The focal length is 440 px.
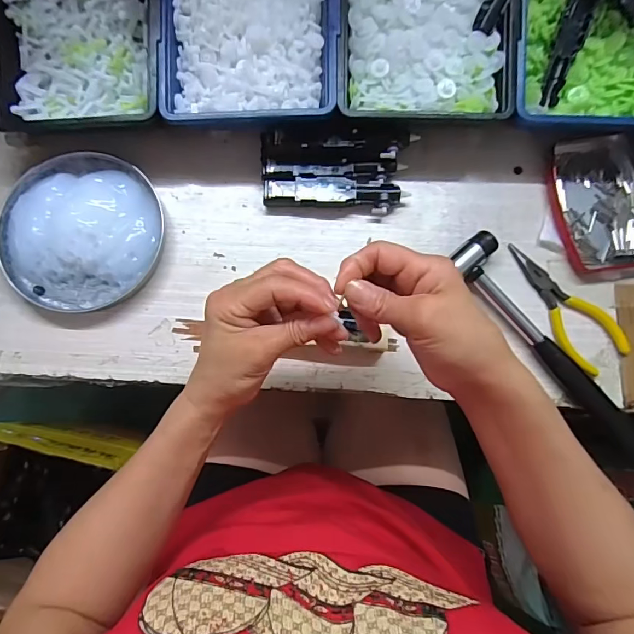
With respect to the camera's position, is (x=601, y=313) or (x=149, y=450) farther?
(x=601, y=313)

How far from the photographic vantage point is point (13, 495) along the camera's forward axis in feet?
2.37

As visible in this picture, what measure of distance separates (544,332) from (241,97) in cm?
33.0

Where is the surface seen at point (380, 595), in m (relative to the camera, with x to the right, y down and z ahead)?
(0.034, 0.154, 0.243)

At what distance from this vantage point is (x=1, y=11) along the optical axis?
360mm

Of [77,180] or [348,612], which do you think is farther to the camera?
[77,180]

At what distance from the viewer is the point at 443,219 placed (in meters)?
0.41

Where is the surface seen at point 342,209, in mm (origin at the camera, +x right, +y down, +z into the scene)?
(22, -99, 409)

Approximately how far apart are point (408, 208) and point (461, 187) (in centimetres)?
5.6

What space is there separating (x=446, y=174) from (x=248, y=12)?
8.88 inches

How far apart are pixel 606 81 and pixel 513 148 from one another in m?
0.08

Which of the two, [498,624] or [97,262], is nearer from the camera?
[498,624]

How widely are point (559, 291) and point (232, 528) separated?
1.115ft

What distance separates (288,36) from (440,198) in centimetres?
19.1

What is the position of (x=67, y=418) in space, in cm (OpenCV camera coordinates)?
(-60.5, 24.4, 101.0)

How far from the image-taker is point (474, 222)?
41.8 centimetres

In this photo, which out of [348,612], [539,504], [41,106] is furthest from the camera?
[41,106]

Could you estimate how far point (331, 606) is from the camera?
0.24 meters

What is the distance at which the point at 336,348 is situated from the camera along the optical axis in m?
0.29

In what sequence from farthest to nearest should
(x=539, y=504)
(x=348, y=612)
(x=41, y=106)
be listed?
1. (x=41, y=106)
2. (x=539, y=504)
3. (x=348, y=612)

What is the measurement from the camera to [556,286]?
40.3cm

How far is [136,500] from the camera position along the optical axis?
11.18 inches

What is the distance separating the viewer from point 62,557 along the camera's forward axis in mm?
279
